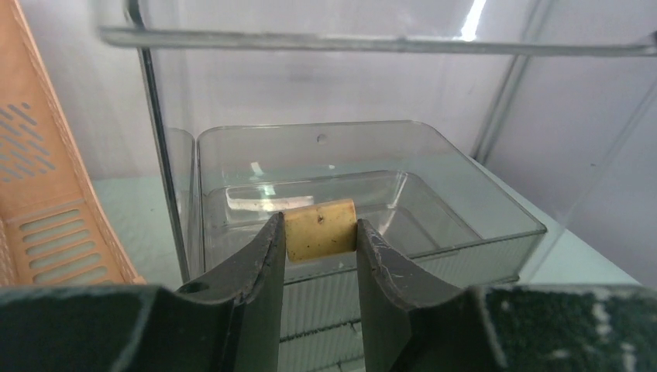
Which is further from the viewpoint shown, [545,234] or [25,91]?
[25,91]

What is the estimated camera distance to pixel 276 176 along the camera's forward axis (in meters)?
0.345

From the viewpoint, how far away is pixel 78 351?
1.22 inches

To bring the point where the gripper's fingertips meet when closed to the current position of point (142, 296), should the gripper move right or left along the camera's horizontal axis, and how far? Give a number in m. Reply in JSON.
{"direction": "left", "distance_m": 0.018}

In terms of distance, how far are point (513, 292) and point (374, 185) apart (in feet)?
1.172

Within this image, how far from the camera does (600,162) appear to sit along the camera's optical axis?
51.6 centimetres

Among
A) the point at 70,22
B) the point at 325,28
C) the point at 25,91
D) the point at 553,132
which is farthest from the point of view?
the point at 553,132

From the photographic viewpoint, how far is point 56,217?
1.314 ft

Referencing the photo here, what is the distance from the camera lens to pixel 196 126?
497 millimetres

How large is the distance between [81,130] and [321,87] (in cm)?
34.6

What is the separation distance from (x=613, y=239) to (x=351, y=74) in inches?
18.76

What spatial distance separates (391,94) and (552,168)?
31.4 centimetres

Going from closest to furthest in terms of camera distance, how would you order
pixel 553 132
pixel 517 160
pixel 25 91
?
pixel 25 91 < pixel 553 132 < pixel 517 160

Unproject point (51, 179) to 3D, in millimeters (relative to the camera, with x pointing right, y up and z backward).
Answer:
(-332, 9, -392)

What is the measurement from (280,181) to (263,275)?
0.876ft

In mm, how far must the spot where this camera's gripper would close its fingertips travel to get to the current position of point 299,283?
46

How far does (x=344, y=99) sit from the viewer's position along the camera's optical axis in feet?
1.827

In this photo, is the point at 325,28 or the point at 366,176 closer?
the point at 366,176

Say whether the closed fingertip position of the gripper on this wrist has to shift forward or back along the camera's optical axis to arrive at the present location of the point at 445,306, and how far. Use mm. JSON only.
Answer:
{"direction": "back", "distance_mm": 110}

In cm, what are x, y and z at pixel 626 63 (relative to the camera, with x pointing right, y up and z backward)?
(42.7, 17.8, -47.6)

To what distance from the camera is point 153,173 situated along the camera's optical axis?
1.676 ft

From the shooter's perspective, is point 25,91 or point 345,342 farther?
point 25,91

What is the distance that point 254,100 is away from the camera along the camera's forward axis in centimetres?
50.6

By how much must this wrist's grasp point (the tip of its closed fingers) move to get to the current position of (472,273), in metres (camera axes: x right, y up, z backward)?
(0.104, -0.044, -0.089)

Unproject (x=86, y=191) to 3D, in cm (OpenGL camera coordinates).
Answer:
(-27.3, -0.4, -36.9)

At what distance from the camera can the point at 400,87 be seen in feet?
1.905

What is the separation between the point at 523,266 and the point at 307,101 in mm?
390
